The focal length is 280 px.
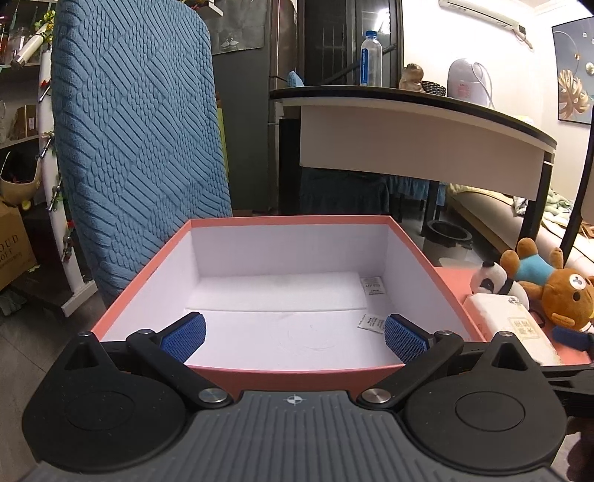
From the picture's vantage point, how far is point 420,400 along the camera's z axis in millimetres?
55

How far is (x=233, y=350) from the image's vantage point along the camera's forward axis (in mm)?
342

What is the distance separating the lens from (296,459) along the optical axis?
41 mm

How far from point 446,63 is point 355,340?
260.8 centimetres

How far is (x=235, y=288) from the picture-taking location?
46.0cm

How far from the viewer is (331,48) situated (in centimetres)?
199.0

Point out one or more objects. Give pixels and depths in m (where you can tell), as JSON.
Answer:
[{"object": "dark-topped desk", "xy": [420, 122], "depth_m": 0.537}, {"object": "water bottle", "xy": [371, 59]}, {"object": "salmon-pink box", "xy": [290, 221], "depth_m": 0.448}, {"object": "sofa", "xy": [483, 208], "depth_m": 1.478}]

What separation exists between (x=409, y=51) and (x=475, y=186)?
2062 mm

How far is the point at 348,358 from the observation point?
1.067ft

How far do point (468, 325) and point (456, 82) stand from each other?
26.46 inches

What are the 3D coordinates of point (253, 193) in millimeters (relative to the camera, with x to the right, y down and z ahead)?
(-296, -412, 1984)

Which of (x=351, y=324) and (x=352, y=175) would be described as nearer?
(x=351, y=324)

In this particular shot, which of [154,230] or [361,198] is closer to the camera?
[154,230]

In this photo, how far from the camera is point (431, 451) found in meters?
0.04

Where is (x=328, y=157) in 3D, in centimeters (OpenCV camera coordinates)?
(8.1, -22.0, 63.7)

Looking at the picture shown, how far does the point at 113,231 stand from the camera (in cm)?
24.8

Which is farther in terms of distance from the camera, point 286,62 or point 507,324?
point 286,62

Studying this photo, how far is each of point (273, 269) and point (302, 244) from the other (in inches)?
2.72
